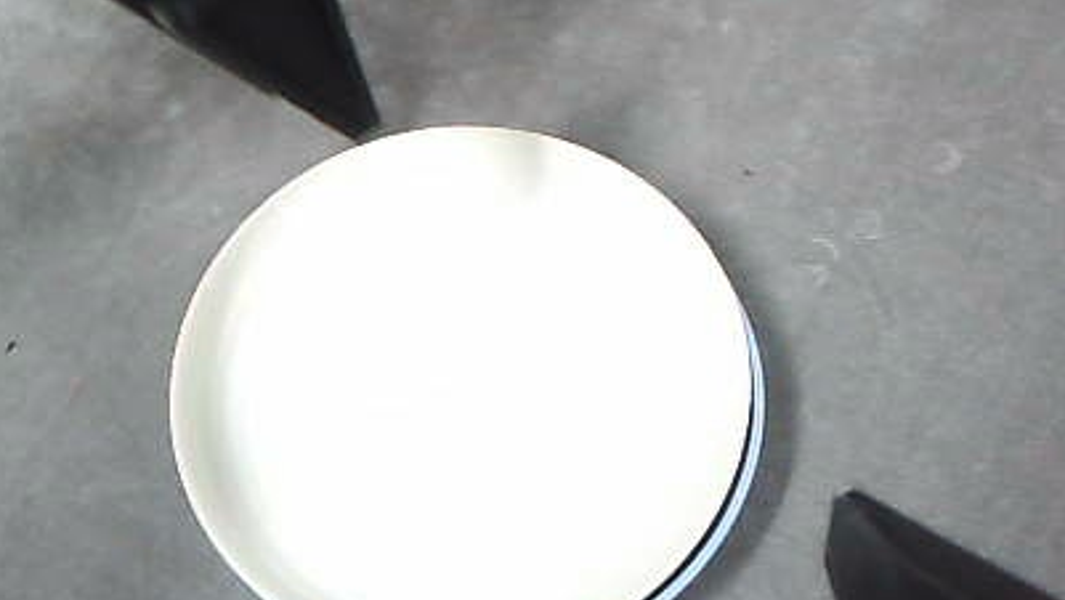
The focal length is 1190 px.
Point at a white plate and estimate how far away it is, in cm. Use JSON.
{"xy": [463, 357], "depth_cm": 45.1}
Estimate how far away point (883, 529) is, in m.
0.11
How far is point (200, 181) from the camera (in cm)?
53.3
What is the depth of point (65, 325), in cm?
50.5
